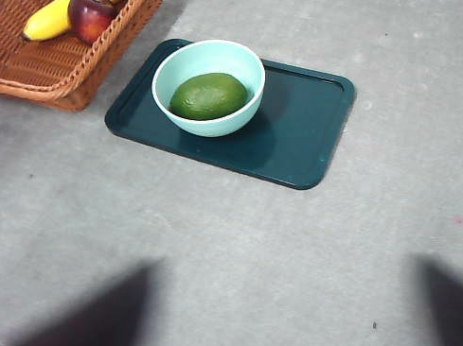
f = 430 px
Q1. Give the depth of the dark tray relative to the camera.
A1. ~18.9 in

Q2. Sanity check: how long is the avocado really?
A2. ~3.3 in

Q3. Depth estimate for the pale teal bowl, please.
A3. ~18.7 in

